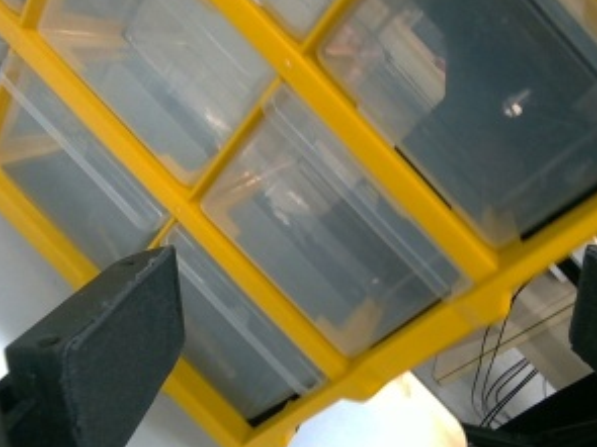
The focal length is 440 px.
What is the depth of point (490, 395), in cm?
163.0
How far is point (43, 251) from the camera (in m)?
0.27
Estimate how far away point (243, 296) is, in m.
0.23
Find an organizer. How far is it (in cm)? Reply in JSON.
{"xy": [175, 69], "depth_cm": 20.4}
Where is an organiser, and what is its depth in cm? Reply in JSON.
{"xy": [306, 213], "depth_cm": 20.6}
